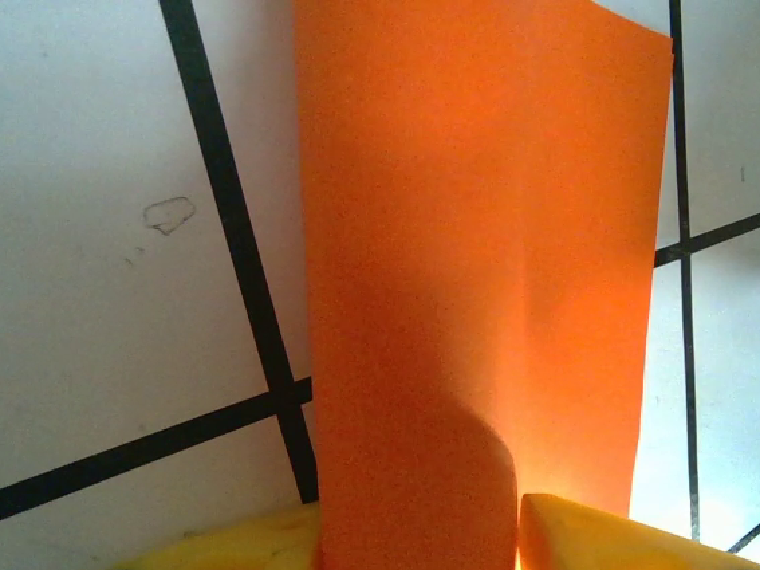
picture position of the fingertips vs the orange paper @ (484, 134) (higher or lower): lower
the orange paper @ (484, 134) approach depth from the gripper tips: 0.9 centimeters
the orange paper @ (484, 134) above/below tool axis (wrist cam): 6.3 centimeters up
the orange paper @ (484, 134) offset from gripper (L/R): 0.7 centimeters to the right
